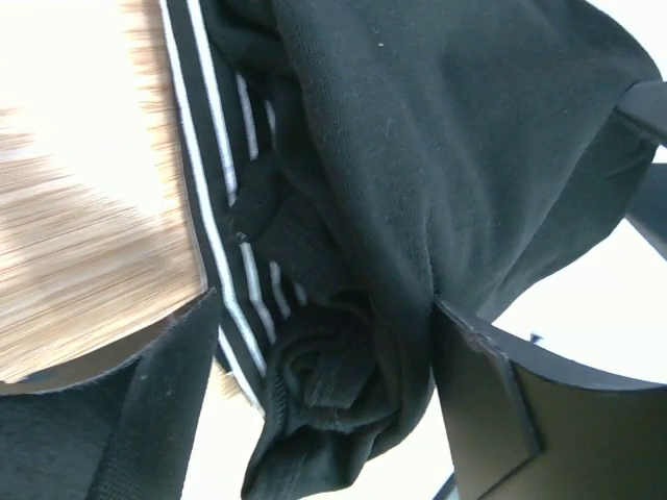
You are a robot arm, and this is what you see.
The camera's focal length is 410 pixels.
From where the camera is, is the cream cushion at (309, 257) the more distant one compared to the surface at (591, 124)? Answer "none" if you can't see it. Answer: none
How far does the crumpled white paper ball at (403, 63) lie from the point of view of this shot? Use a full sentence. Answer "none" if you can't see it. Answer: none
How far back from the lens is the surface at (206, 169)? Use a full sentence. Answer: The surface at (206, 169) appears at a camera distance of 140 mm.
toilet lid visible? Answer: No
At what distance from the camera does the striped cloth at (214, 207) appear? Use a full sentence. Answer "none" if you can't see it. Answer: Looking through the camera, the striped cloth at (214, 207) is about 144 mm away.
